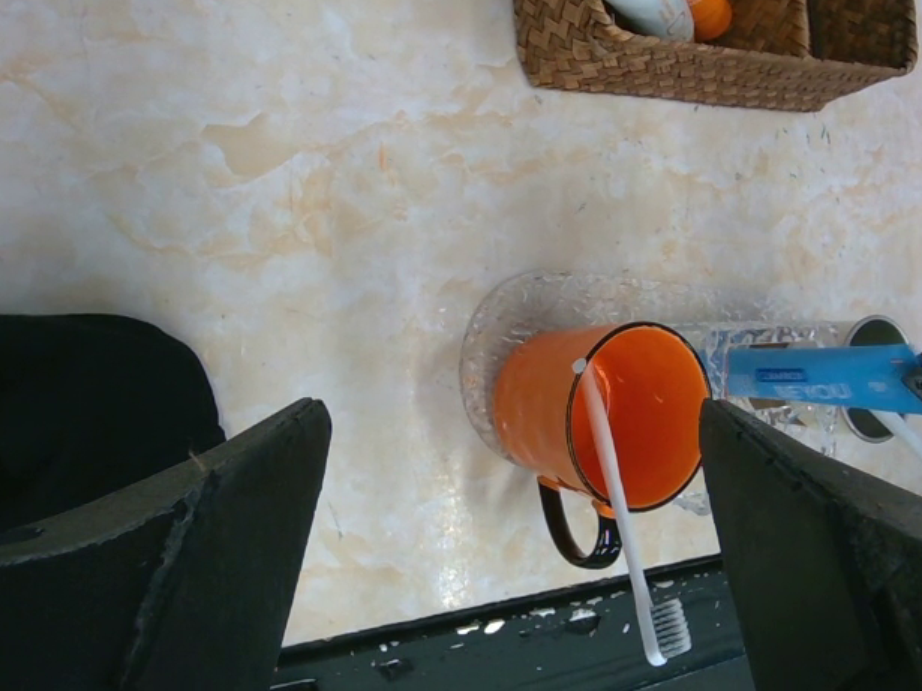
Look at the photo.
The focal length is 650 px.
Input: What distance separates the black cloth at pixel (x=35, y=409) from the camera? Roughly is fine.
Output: 23 cm
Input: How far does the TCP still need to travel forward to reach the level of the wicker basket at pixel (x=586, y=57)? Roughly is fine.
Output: 25 cm
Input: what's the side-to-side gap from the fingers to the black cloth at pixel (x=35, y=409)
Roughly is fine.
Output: left: 17 cm
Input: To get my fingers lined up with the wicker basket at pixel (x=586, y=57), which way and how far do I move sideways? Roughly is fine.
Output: right: 4 cm
